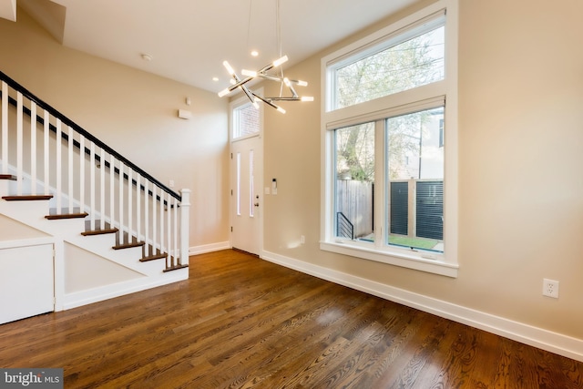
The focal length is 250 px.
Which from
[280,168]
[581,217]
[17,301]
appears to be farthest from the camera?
[280,168]

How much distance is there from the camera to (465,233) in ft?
7.37

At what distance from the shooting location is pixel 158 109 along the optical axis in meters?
4.07

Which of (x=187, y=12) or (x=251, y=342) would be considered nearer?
(x=251, y=342)

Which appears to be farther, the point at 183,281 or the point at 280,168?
the point at 280,168

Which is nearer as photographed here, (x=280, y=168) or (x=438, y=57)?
(x=438, y=57)

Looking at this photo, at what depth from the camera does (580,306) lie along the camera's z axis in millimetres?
1776

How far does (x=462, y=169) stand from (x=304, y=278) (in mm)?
2251

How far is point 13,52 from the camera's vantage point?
2.96 metres

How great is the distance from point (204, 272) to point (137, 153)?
215cm

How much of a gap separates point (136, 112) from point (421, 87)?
398 centimetres

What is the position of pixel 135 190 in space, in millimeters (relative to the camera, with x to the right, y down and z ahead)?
(-2442, -57, 3846)

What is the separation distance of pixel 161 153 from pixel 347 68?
3194mm

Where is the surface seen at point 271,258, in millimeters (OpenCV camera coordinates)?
(-328, 1067, 4117)

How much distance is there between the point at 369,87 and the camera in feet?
9.71

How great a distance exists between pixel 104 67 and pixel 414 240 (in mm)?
4749

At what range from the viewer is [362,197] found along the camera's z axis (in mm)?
3090

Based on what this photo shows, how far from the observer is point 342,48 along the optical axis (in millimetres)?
3104

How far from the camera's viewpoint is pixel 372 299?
2.74m

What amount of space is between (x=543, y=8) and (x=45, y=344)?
4.62m

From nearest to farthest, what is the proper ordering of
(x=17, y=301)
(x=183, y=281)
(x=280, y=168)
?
(x=17, y=301), (x=183, y=281), (x=280, y=168)

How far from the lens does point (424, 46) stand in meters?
2.54

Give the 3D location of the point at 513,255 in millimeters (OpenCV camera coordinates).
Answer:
(1821, 501, 2020)
